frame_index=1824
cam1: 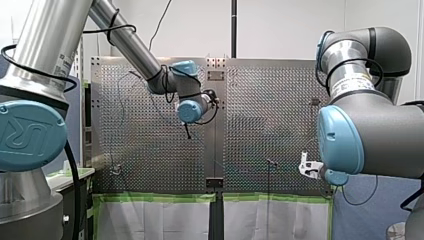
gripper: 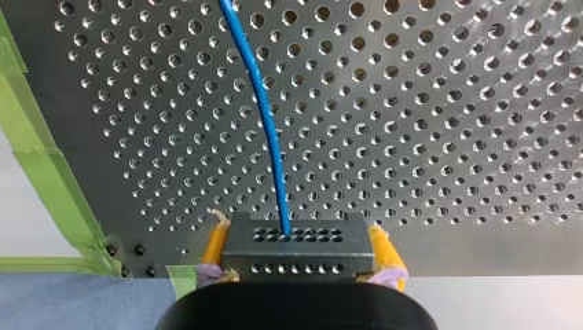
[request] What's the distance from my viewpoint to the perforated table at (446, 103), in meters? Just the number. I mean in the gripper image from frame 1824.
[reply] 0.275
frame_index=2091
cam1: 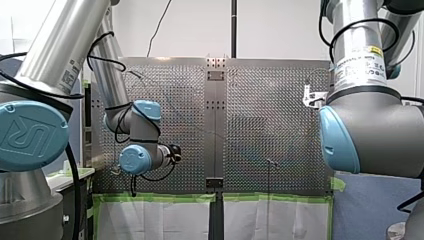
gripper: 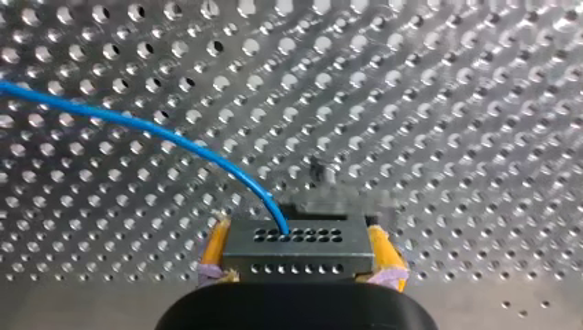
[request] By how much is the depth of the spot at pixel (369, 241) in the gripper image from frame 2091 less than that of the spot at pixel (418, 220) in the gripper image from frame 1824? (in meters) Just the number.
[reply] 0.222
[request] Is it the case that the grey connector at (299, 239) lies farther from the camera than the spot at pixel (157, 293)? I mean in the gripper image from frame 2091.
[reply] No.
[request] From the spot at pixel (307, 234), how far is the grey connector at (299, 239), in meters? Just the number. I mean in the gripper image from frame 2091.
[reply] 0.003
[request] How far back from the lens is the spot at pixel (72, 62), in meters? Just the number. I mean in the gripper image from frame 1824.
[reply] 0.284
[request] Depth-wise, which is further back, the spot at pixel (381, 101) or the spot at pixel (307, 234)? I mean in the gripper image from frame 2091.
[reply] spot at pixel (381, 101)
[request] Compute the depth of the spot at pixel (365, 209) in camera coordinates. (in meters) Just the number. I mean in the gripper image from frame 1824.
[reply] 0.337
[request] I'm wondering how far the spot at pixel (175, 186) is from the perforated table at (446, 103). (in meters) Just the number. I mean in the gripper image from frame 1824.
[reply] 0.217
